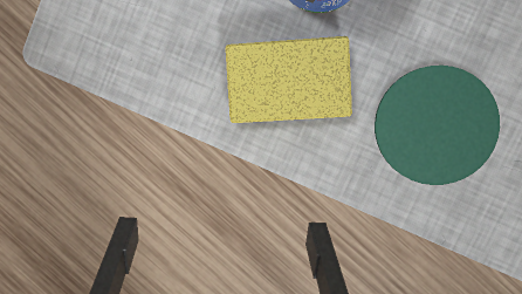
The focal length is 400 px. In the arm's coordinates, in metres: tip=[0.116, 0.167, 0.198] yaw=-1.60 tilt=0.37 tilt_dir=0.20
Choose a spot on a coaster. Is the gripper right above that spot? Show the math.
Coaster: pixel (437, 124)
Spot straight below the gripper: (245, 153)
Error right in the image ≈ 0.165 m
Error up in the image ≈ 0.034 m
Image right, in the arm's axes = (cos(yaw), sin(yaw)) = (cos(-1.60), sin(-1.60)) = (-0.029, -1.000)
Image up, in the arm's axes = (-sin(yaw), cos(yaw)) = (1.000, -0.029)
Move = error right * image right + error up * image up = 0.165 * (-0.029, -1.000) + 0.034 * (1.000, -0.029) = (0.029, -0.166) m
Target = tip + move = (0.116, 0.167) + (0.029, -0.166) = (0.145, 0.001) m
Length of the move = sqrt(0.029^2 + (-0.166)^2) = 0.169 m
Lined up (within 0.02 m)? 0.169 >= 0.02, so no
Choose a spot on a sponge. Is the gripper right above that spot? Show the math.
Sponge: pixel (289, 80)
Spot straight below the gripper: (245, 153)
Error right in the image ≈ 0.035 m
Error up in the image ≈ 0.067 m
Image right, in the arm's axes = (cos(yaw), sin(yaw)) = (cos(-1.60), sin(-1.60)) = (-0.029, -1.000)
Image up, in the arm's axes = (-sin(yaw), cos(yaw)) = (1.000, -0.029)
Move = error right * image right + error up * image up = 0.035 * (-0.029, -1.000) + 0.067 * (1.000, -0.029) = (0.066, -0.037) m
Target = tip + move = (0.116, 0.167) + (0.066, -0.037) = (0.182, 0.130) m
Length of the move = sqrt(0.066^2 + (-0.037)^2) = 0.076 m
Lined up (within 0.02 m)? 0.076 >= 0.02, so no
